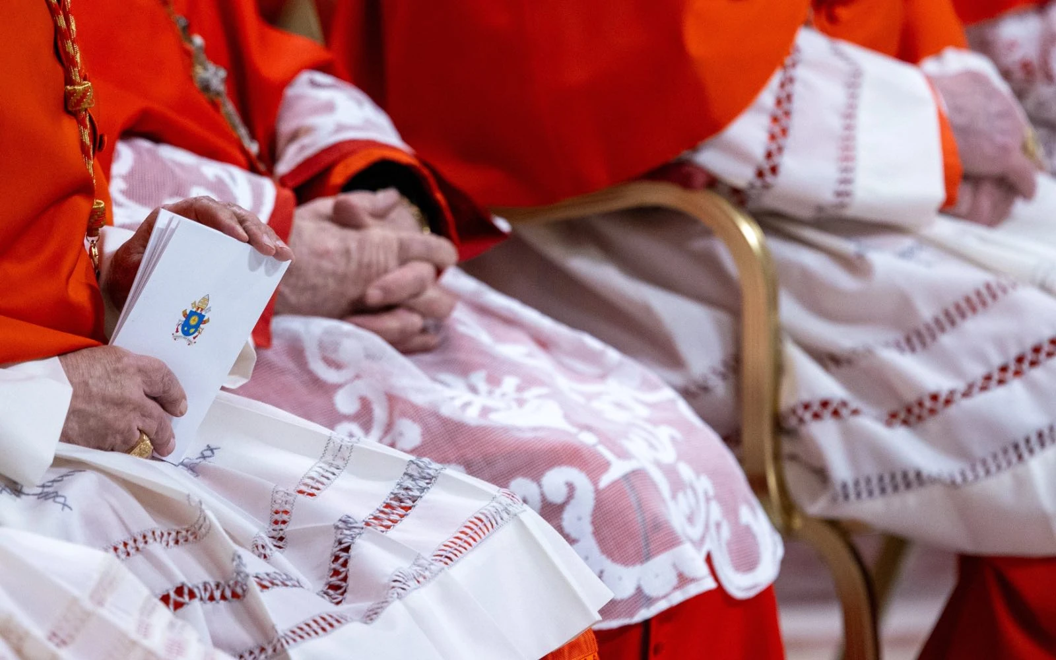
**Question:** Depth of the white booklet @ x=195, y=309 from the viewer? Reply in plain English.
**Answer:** The depth of the white booklet @ x=195, y=309 is 4.5 ft.

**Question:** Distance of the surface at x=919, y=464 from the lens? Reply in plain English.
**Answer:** In this image, the depth of the surface at x=919, y=464 is roughly 6.6 ft.

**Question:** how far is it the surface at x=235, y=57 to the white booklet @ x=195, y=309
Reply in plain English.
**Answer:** Between the surface at x=235, y=57 and the white booklet @ x=195, y=309, the distance is 2.3 ft.

